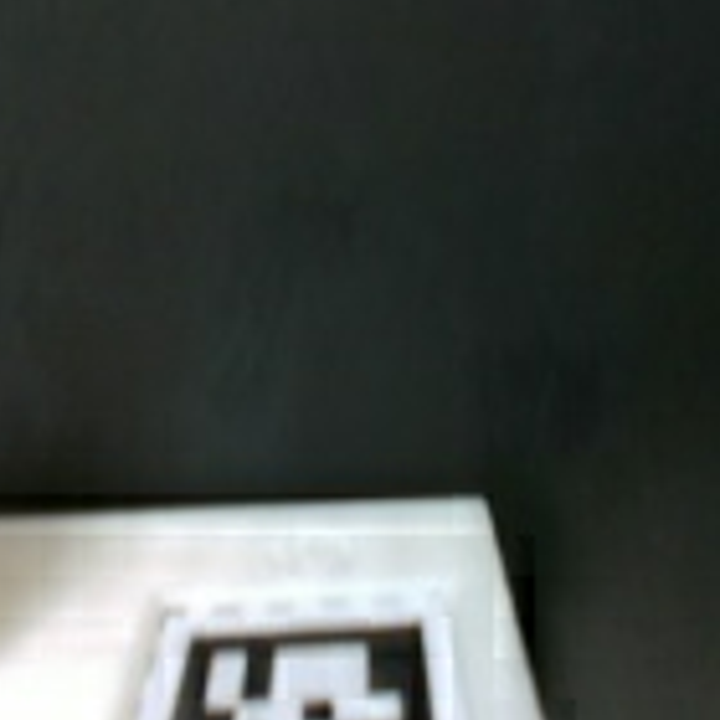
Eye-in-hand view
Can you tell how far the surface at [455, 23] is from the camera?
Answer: 3.1 in.
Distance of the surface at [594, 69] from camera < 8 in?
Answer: Yes.
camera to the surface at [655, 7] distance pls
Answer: 3.1 in.
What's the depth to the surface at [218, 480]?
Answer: 3.4 in.
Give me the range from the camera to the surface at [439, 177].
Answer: 3.2 in.
